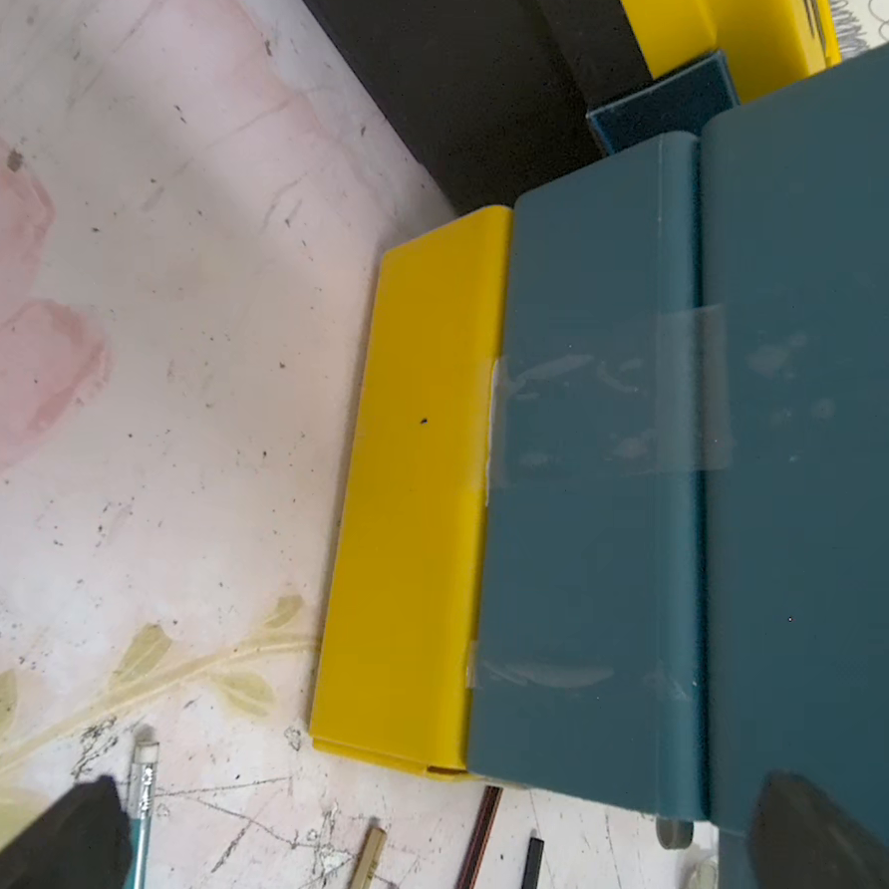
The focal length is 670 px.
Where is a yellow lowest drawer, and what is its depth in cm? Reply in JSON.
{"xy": [418, 500], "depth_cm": 25.6}
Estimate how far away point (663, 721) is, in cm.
17.8
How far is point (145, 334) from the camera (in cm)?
23.0
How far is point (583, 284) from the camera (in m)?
0.237
